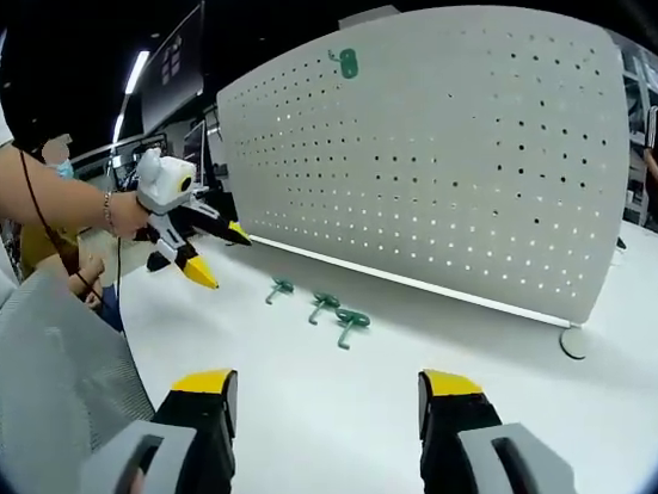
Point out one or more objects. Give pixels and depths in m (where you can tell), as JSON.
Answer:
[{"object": "white perforated mounting plate", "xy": [450, 165], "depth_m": 0.254}, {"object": "round cable grommet", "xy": [573, 343]}, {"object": "dark monitor", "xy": [171, 63], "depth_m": 0.580}]

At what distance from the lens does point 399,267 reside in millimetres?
358

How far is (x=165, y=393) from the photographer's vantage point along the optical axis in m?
0.20

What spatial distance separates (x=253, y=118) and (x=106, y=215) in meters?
0.32

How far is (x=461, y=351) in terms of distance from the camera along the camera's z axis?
228 mm

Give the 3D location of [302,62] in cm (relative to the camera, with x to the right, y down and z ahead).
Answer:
(-3.8, -28.3, 31.0)

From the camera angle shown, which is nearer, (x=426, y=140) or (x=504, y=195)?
(x=504, y=195)

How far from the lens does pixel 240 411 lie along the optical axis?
0.19 m

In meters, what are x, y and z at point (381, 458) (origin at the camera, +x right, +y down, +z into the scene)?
(0.042, 0.162, 0.140)

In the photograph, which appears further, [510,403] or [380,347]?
[380,347]

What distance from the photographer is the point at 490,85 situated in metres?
0.18

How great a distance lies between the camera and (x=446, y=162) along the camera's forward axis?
0.843 ft

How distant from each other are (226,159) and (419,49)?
0.48 m

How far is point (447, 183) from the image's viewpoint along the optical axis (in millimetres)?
266

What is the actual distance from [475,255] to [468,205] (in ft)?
0.21

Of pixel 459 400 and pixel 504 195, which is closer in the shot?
pixel 459 400

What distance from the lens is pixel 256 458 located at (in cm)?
14.5

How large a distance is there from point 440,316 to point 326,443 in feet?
0.66
